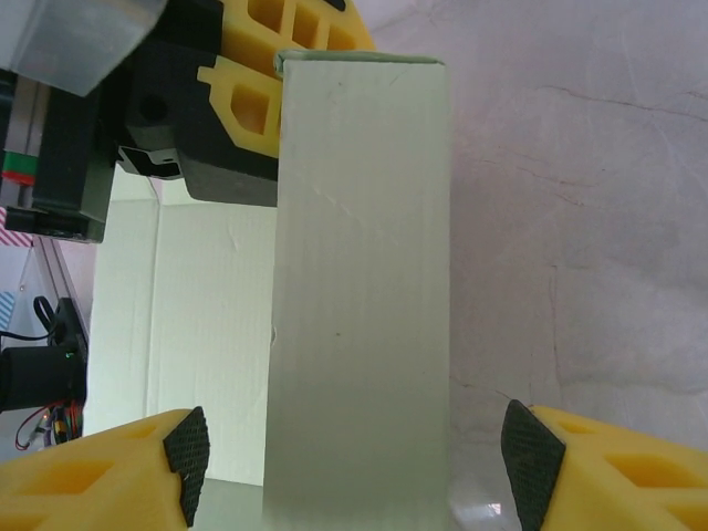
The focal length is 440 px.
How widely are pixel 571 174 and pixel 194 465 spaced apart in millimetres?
152

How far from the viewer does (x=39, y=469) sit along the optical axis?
6.6 cm

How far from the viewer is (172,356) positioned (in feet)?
0.681

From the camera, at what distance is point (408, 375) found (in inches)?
3.62

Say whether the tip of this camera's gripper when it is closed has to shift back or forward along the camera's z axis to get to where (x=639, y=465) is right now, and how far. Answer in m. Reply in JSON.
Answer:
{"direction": "back", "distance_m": 0.023}

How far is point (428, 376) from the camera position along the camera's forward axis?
0.092m

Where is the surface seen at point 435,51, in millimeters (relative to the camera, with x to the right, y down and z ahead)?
(41, -101, 203)

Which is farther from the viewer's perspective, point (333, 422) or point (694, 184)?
point (694, 184)

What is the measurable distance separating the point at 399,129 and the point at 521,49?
0.367ft

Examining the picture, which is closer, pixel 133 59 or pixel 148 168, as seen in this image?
pixel 133 59

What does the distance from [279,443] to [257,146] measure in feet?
0.225

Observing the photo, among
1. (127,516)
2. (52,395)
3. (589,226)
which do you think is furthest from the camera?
(52,395)

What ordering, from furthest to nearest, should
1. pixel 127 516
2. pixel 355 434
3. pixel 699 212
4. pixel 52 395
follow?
pixel 52 395, pixel 699 212, pixel 355 434, pixel 127 516

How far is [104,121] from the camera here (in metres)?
0.096

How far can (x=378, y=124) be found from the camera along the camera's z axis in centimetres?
9.9

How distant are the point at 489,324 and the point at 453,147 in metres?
0.079

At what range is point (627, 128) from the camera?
0.483 ft

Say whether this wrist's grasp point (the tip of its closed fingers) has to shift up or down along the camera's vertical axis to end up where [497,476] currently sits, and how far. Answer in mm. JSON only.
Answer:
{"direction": "down", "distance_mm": 45}

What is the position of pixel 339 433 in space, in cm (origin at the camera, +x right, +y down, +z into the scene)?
(-0.2, 3.5, 9.1)

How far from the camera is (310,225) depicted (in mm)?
97

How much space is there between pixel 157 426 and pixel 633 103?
17.1 centimetres

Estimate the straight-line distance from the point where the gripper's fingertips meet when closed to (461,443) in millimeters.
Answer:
101

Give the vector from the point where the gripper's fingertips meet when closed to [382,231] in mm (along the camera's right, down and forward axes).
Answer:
(6, -43, 4)

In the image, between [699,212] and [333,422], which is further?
[699,212]

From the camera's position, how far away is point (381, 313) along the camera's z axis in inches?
3.70

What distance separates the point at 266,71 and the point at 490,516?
173 mm

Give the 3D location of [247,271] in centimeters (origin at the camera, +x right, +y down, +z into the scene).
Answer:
(-4.7, 0.2, 19.9)
